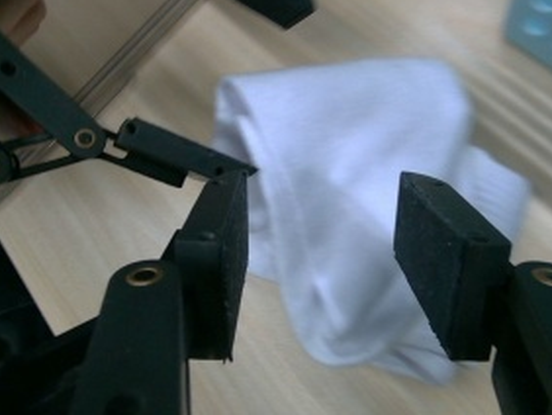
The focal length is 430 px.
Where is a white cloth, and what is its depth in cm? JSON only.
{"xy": [337, 126], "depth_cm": 13.9}
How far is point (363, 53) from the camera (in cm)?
20.4
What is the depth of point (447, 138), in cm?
13.6
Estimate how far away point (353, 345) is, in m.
0.133
